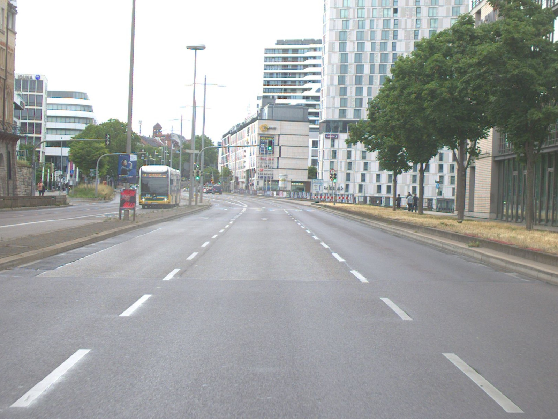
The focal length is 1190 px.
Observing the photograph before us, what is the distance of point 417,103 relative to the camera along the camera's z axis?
5855 cm

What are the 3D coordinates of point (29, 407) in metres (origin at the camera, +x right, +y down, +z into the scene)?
(-1.73, 1.36, 8.30)

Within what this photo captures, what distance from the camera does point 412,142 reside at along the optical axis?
249ft

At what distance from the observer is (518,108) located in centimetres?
4283

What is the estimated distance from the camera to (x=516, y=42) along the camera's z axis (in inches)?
1604

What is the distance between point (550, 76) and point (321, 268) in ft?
64.6

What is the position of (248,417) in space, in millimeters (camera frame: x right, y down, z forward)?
(-205, 1383, 7999)

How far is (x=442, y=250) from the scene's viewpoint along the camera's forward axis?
3143 cm

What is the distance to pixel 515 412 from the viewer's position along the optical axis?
27.7 ft

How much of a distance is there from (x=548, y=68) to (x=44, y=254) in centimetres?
2245

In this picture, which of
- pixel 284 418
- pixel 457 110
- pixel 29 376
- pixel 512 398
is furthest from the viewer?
pixel 457 110

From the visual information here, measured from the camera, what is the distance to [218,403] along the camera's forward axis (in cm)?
862

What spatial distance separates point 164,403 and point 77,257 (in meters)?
17.8

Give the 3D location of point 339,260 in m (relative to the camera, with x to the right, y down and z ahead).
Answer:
(1.34, 1.12, 26.70)

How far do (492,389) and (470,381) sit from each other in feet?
1.61

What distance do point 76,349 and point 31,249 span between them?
14.9 meters

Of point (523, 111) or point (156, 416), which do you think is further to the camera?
point (523, 111)

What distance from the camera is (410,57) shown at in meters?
58.7

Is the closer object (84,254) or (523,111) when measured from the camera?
(84,254)

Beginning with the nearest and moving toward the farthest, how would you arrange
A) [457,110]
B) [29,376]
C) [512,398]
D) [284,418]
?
[284,418], [512,398], [29,376], [457,110]

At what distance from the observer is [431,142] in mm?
72394

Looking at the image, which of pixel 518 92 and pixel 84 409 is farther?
pixel 518 92

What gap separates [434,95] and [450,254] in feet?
94.9
